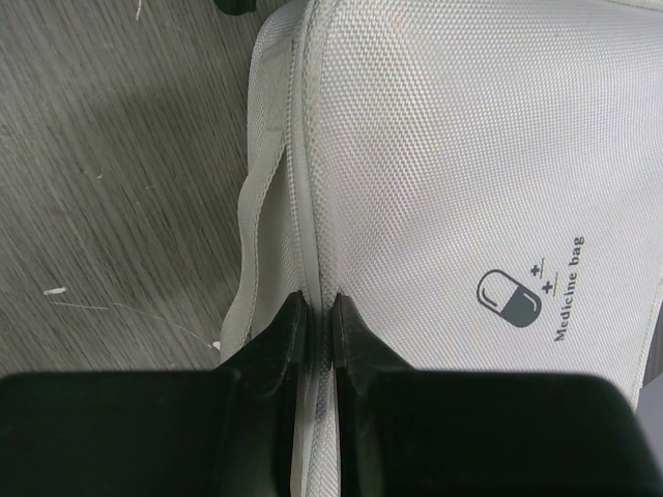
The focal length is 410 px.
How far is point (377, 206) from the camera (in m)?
0.14
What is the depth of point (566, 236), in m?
0.18
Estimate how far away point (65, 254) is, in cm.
17.4
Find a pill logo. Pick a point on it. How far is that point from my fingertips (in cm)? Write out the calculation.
Where the fingertips would meet: pixel (319, 302), depth ≈ 14.9 cm
Pill logo: pixel (510, 299), depth ≈ 17.9 cm
Ahead = object depth − fingertip depth = 17.9 − 14.9 = 3.0 cm
Right of the fingertips ≈ 8.3 cm
Down from the fingertips ≈ 0.3 cm
Total distance = √(ahead² + right² + down²) = √(3.0² + 8.3² + 0.3²) = 8.8 cm
